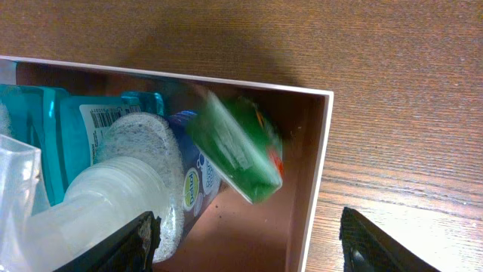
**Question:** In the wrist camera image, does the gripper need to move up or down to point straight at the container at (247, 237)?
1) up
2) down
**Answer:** 2)

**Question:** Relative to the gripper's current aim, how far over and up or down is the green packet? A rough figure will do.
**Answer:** 3mm left, then 19mm up.

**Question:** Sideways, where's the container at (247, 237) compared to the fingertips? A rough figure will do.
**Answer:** 7mm right.

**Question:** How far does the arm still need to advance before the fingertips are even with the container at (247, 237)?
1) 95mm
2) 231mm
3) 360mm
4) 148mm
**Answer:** 1)

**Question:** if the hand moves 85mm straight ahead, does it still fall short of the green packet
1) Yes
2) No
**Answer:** 2)

